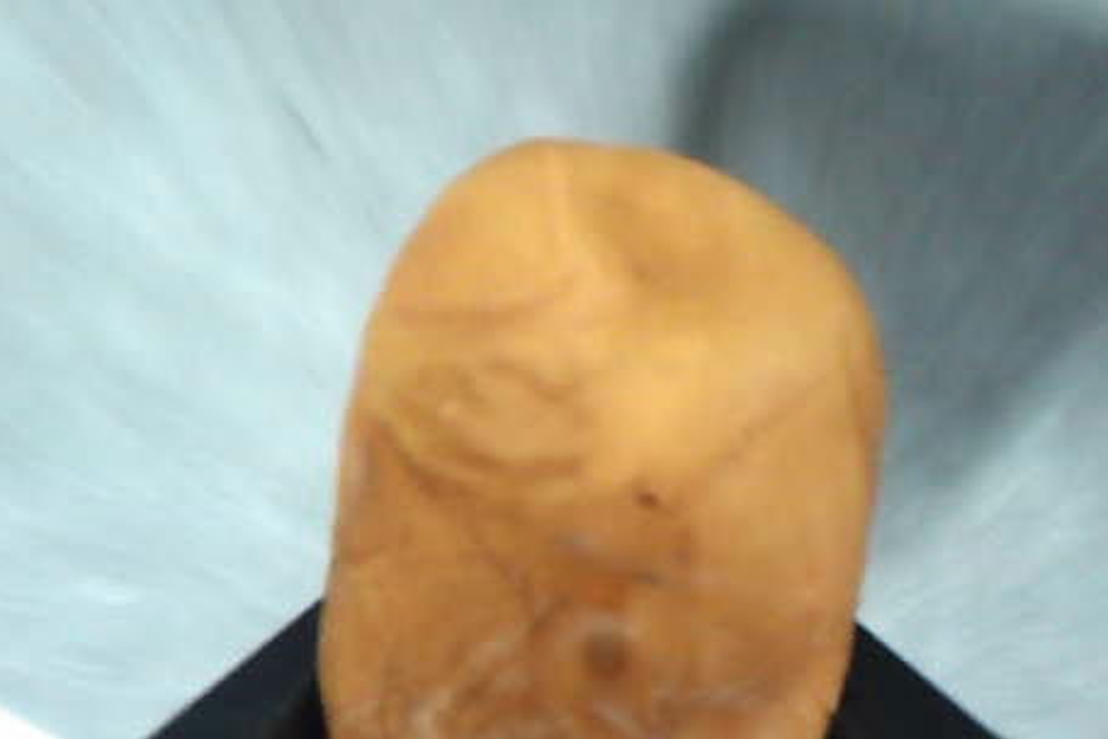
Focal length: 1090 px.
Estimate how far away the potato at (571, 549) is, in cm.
9.3
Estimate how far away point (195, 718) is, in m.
0.090
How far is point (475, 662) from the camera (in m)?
0.087
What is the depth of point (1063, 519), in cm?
17.2
